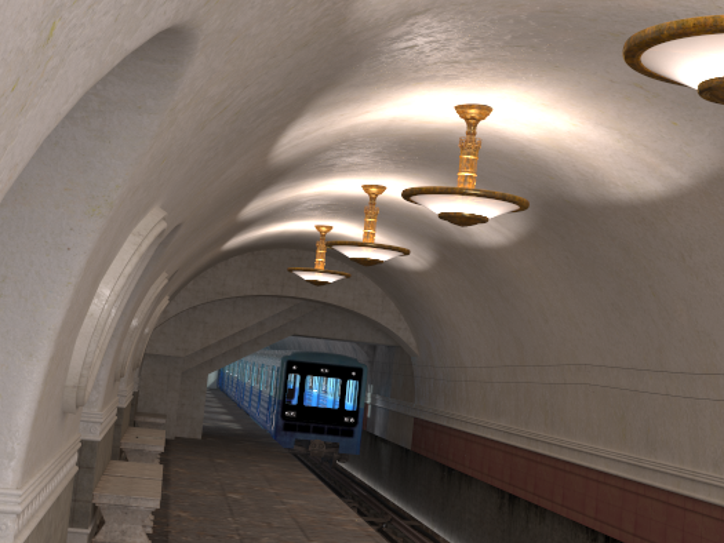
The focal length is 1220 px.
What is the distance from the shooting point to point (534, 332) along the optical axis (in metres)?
16.2

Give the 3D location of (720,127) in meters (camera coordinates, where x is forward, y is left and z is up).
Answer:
(8.29, -2.41, 0.97)

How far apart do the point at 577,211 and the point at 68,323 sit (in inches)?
293

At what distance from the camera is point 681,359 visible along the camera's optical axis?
11781 millimetres

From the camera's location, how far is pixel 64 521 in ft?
25.6

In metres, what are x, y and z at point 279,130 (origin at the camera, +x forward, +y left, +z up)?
(8.56, 0.58, 0.99)

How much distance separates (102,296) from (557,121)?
4743 millimetres

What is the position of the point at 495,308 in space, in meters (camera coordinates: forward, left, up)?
(17.37, -1.88, -0.51)

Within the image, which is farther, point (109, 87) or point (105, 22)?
point (109, 87)

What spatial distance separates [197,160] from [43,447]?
1874 millimetres

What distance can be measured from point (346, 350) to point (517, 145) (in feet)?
77.0

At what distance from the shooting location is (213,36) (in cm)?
406

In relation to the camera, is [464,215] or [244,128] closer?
[244,128]

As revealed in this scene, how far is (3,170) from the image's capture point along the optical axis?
2.45 m

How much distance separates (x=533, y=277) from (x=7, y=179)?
1271 centimetres

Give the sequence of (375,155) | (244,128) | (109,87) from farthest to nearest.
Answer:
(375,155) > (244,128) > (109,87)

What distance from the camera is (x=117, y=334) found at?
35.8 ft

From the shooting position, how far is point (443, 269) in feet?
60.6

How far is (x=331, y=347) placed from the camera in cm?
3704

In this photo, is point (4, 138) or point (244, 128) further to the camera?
point (244, 128)

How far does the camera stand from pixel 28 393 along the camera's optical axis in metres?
5.03

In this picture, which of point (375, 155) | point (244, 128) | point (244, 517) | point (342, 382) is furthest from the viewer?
point (342, 382)

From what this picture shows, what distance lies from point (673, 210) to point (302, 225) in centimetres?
971
